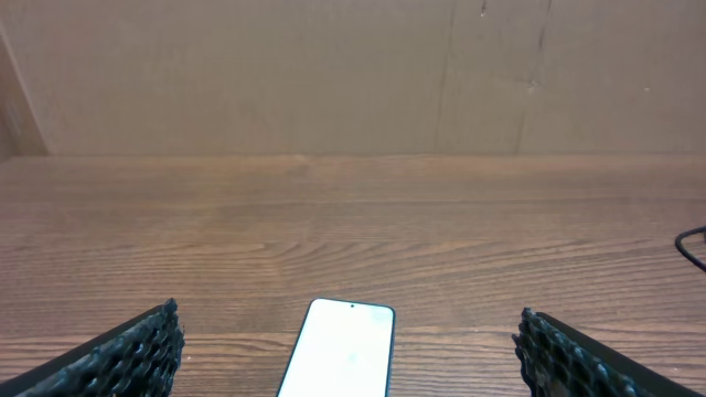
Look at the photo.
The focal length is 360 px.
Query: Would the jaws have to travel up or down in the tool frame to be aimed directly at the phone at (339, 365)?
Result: down
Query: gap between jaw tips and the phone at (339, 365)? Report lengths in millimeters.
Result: 190
